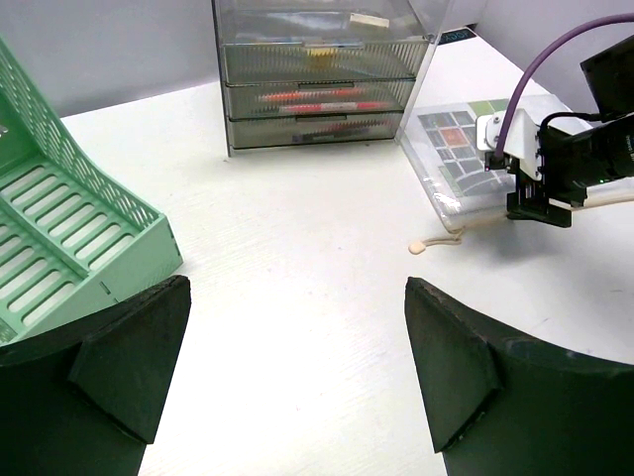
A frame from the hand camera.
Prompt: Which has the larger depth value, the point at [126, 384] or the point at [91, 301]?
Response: the point at [91, 301]

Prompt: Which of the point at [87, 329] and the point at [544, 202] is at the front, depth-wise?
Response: the point at [87, 329]

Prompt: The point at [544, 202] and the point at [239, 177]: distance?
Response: ~0.365 meters

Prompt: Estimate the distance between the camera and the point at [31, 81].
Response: ~0.335 meters

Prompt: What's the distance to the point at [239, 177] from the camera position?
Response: ~0.519 meters

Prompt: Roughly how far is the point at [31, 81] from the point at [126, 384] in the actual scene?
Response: ~0.352 meters

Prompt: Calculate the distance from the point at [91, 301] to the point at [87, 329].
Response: ~0.293 meters

